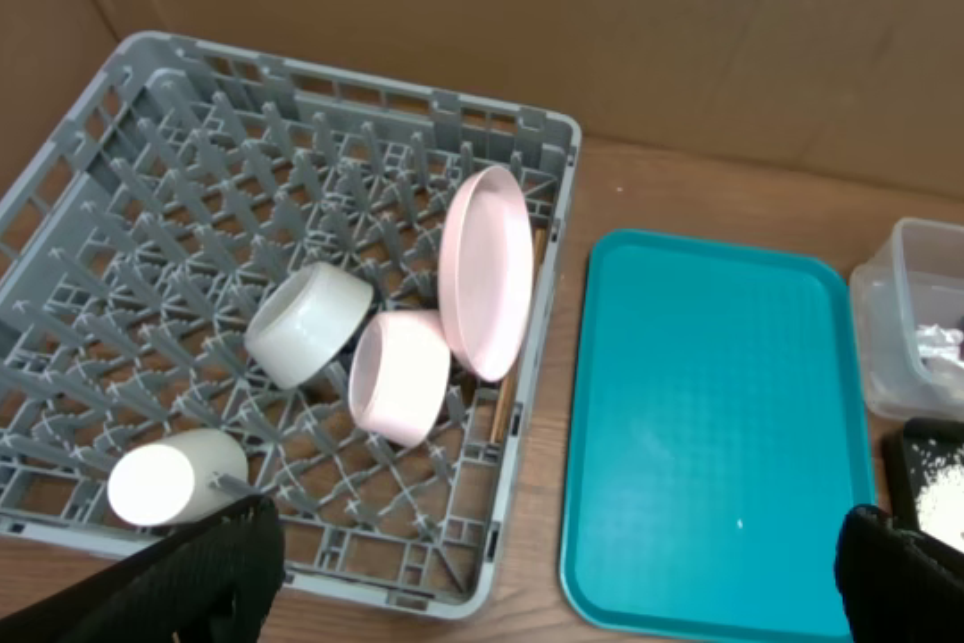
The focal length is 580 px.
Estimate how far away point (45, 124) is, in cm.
63.9
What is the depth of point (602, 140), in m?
0.75
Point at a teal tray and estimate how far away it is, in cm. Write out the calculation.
Location: (722, 475)
Opposite edges: (571, 425), (867, 455)
Size in pixels = sqrt((867 - 571)^2 + (455 - 425)^2) = 298 px
Physical size: about 30.4 cm
Distance from the camera = focal length * physical size / size in pixels = 580 * 30.4 / 298 = 59.2 cm
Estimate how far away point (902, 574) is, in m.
0.08
